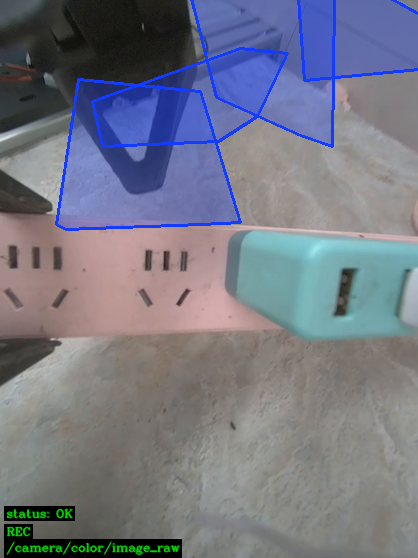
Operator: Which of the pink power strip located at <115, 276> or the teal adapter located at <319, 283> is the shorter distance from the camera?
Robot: teal adapter
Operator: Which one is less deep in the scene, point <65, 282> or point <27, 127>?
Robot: point <65, 282>
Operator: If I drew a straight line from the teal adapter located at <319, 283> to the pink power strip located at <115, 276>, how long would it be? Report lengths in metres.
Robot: 0.059
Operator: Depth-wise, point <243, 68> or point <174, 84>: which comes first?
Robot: point <174, 84>
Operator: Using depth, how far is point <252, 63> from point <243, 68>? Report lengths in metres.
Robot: 0.020
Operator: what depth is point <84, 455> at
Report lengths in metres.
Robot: 0.144
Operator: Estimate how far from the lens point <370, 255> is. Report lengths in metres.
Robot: 0.070
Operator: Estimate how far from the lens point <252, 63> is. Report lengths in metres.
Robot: 0.358
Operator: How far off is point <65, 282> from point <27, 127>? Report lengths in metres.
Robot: 0.228
